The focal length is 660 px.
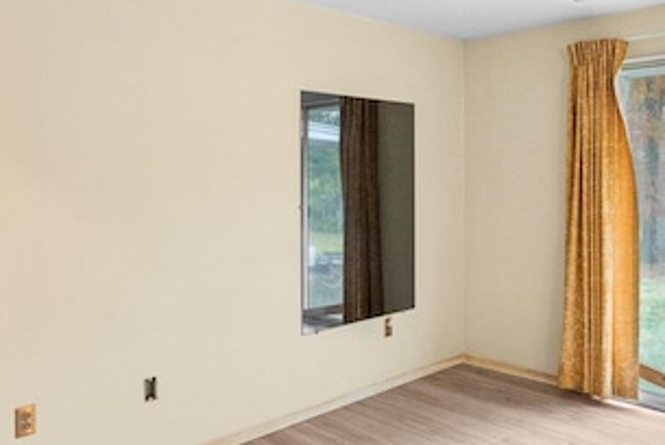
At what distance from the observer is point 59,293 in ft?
9.39

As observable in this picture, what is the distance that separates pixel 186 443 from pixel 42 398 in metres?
0.74

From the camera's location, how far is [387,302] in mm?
4104

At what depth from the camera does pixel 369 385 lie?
4121mm

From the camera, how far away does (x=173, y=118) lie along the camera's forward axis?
3142 mm

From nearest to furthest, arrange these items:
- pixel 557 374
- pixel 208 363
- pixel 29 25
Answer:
pixel 29 25, pixel 208 363, pixel 557 374

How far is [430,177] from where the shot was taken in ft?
14.5

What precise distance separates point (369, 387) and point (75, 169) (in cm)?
218

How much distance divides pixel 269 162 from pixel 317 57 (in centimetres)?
68

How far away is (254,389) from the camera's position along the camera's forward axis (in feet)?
11.6

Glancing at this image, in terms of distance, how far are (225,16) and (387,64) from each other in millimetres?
1157

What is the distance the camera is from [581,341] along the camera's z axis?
12.8ft

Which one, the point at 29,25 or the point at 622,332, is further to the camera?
the point at 622,332

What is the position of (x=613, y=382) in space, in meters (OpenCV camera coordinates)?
(1.67, 0.94, 3.78)

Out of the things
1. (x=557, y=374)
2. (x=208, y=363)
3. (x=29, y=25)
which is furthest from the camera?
(x=557, y=374)

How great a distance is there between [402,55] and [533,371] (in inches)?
88.7

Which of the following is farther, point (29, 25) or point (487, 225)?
point (487, 225)

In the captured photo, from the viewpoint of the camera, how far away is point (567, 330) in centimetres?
393

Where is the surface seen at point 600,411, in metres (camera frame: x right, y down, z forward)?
(1.53, 1.06, 3.64)

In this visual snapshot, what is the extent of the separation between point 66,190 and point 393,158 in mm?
1945

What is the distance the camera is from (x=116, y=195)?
299 cm

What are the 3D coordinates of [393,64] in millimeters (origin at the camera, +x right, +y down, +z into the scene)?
(400, -1009, 4085)
